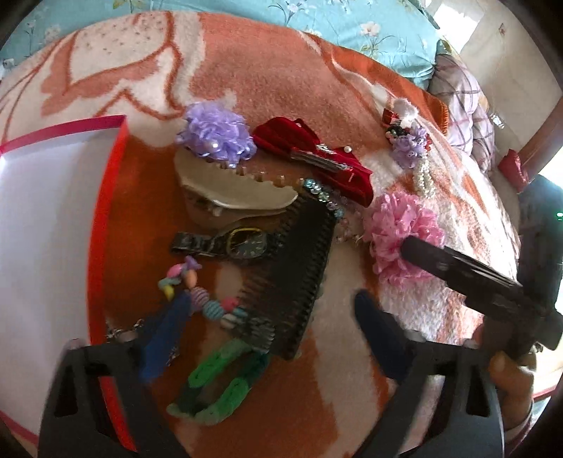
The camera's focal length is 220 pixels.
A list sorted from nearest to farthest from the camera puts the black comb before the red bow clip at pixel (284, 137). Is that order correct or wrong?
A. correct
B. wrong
A. correct
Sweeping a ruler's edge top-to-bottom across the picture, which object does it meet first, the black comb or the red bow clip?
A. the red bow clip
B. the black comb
A. the red bow clip
